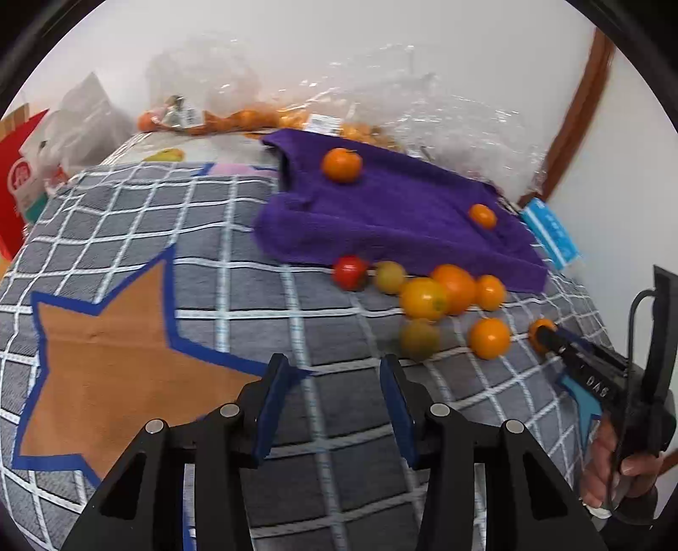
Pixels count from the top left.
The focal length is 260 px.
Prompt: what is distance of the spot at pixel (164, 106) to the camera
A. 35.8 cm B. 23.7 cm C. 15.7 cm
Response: B. 23.7 cm

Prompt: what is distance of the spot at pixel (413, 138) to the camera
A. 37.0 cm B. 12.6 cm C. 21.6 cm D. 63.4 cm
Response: A. 37.0 cm

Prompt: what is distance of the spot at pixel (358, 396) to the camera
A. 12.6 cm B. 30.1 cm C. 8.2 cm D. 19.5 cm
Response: A. 12.6 cm

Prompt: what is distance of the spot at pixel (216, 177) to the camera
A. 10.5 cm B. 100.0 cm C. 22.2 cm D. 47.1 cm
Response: C. 22.2 cm

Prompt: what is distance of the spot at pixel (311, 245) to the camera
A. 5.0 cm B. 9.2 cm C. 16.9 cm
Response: C. 16.9 cm

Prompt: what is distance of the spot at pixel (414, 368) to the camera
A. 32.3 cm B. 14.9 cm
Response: B. 14.9 cm

